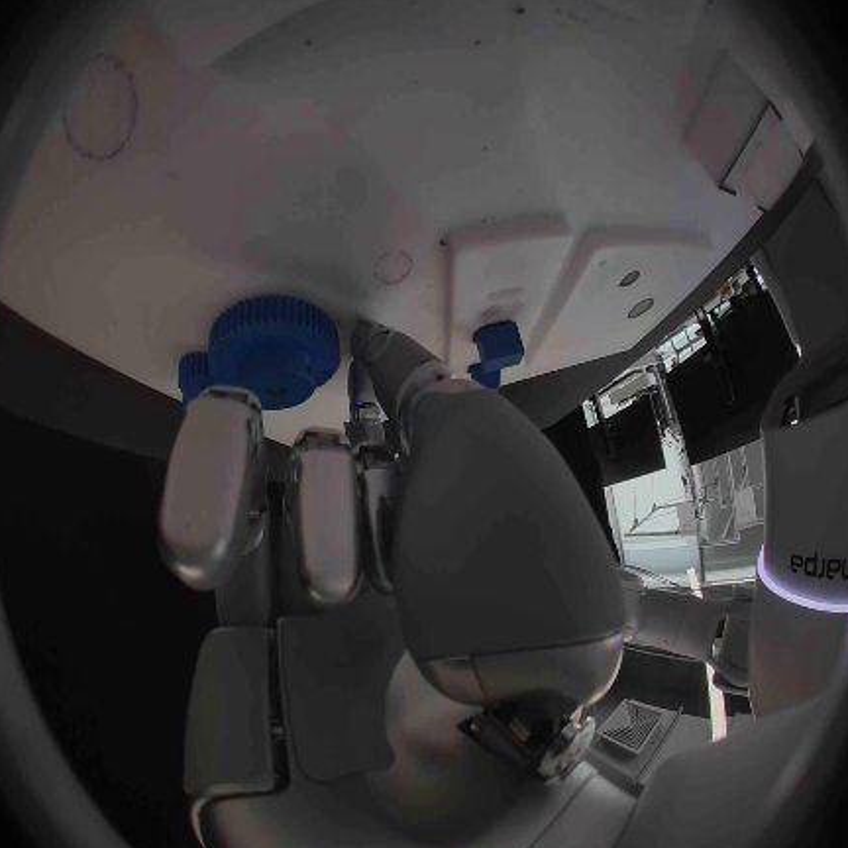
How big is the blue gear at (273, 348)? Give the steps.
Physical size ≈ 4.5 cm
Edge pixels: (273, 295), (273, 409)
Size in pixels = 409 - 295 = 114 px
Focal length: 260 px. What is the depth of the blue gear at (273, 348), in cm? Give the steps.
Distance = focal length · physical size / size in pixels = 260 · 4.5 / 114 = 10.3 cm
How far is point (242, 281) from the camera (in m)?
0.08
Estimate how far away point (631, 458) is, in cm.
117.7
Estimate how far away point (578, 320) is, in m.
0.15
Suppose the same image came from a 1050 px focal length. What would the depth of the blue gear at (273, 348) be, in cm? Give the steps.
Distance = focal length · physical size / size in pixels = 1050 · 4.5 / 114 = 41.4 cm
